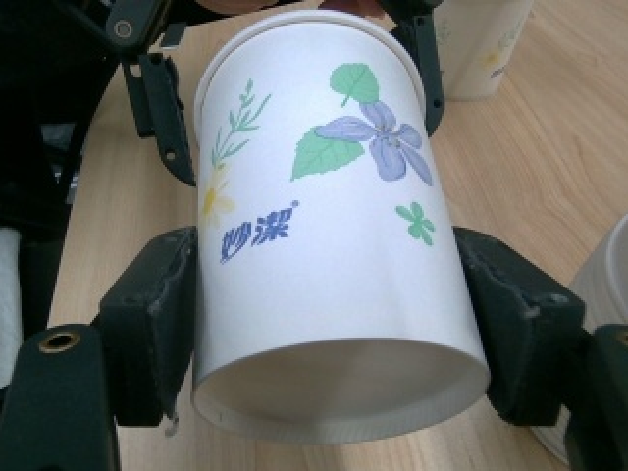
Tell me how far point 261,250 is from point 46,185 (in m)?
0.367

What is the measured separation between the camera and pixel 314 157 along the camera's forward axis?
0.240ft

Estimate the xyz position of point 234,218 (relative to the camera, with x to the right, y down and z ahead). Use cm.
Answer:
(-1.4, -0.3, 7.3)

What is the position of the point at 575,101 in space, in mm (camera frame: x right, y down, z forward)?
(186, -96, 316)

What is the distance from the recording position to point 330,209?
0.068m

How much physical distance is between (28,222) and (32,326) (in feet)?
0.342

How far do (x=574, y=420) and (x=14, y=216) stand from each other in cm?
38.5

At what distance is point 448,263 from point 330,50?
4.8 centimetres

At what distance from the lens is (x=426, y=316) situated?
0.064m

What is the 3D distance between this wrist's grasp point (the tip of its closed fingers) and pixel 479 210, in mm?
181

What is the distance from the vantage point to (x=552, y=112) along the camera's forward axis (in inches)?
12.22

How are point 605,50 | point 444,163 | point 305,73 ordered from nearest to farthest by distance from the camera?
point 305,73 < point 444,163 < point 605,50

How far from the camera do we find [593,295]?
0.135 metres

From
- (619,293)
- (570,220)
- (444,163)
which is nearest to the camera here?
(619,293)

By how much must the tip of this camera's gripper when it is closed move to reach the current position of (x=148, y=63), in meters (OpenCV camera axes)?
(-0.050, -0.057, 0.010)

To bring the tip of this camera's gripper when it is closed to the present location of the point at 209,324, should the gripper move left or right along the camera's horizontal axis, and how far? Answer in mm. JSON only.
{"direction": "left", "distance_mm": 19}

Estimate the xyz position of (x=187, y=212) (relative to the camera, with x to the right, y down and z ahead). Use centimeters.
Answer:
(-8.6, -1.5, 28.4)

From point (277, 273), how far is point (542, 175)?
0.860 ft

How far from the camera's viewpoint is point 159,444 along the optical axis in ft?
0.643

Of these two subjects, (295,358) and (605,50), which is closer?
(295,358)

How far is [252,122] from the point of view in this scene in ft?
0.263

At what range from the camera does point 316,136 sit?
0.248ft

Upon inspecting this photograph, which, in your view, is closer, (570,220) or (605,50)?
(570,220)

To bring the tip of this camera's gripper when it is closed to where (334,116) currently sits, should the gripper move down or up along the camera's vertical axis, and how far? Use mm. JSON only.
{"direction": "up", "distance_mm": 28}

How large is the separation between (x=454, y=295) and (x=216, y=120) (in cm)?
5.7

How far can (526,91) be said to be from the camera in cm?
32.8

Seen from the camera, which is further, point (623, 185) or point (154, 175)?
point (154, 175)
